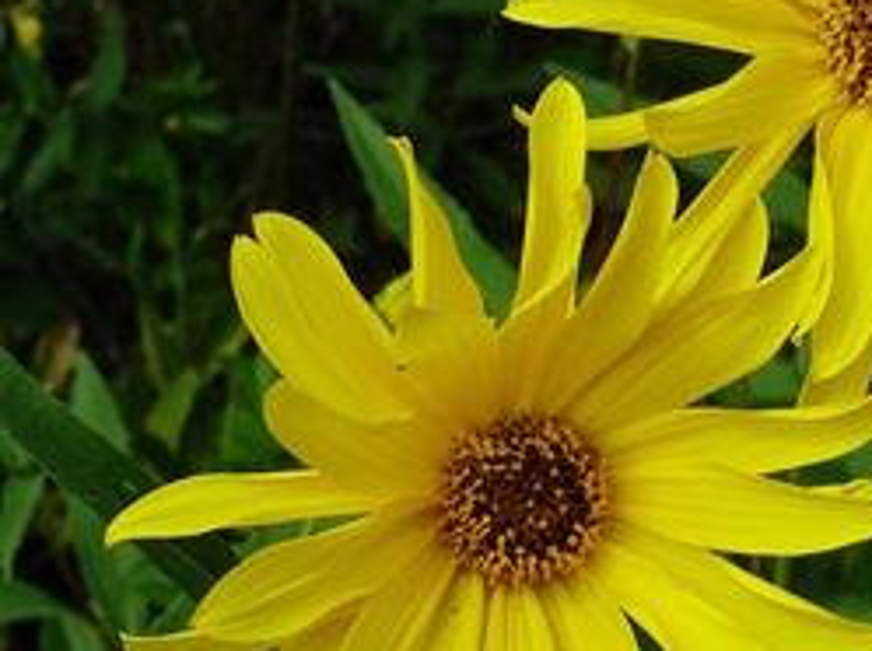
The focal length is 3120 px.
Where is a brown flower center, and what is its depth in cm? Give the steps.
Pixel: (523, 502)
Edge pixels: (457, 554), (593, 446)
Apparent span = sqrt((593 - 457)^2 + (554 - 446)^2) = 174 px
True span: about 1.9 cm
Depth = focal length * true span / apparent span = 3120 * 1.9 / 174 = 34.1 cm
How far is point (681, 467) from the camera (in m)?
0.336
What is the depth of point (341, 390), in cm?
30.8
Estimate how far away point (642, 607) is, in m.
0.333
